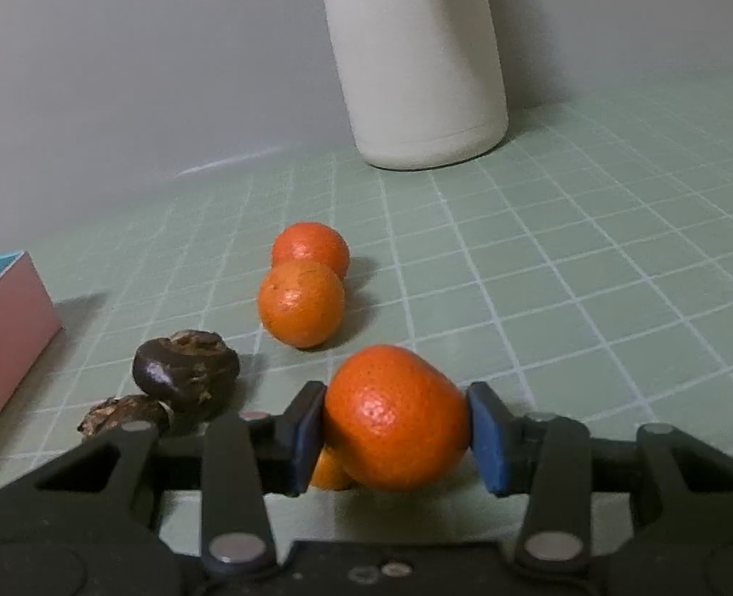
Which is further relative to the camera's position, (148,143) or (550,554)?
(148,143)

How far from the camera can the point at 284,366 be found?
0.247 m

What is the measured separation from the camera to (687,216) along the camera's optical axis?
26.4 centimetres

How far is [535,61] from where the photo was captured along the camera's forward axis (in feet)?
1.615

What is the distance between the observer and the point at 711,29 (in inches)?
18.10

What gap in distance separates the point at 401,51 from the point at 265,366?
249mm

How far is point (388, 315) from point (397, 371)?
135mm

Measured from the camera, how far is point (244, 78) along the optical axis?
502 mm

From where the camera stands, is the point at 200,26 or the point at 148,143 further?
the point at 148,143

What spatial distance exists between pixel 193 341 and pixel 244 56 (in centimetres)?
37.3

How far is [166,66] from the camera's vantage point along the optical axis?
0.492 metres

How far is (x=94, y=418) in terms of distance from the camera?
0.188 m

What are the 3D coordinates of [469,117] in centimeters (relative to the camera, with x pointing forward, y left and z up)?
(39.2, -7.9, 13.8)

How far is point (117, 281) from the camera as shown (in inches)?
14.90

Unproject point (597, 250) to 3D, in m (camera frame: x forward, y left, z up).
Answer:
(0.263, -0.121, 0.024)

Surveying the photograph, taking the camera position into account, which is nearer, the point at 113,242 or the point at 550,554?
the point at 550,554

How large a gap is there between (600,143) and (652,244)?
162mm
